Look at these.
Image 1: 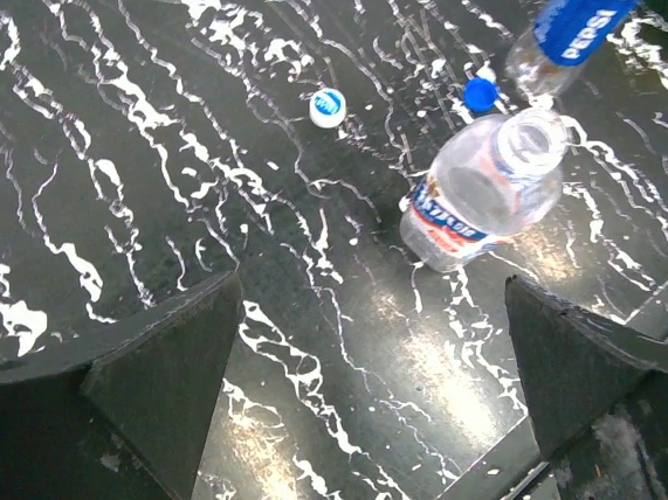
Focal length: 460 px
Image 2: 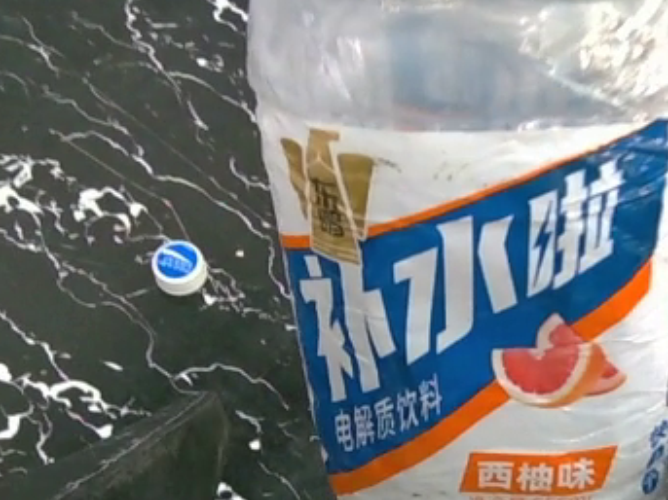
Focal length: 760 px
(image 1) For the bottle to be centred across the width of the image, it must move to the left.
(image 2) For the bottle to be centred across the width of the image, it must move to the left.
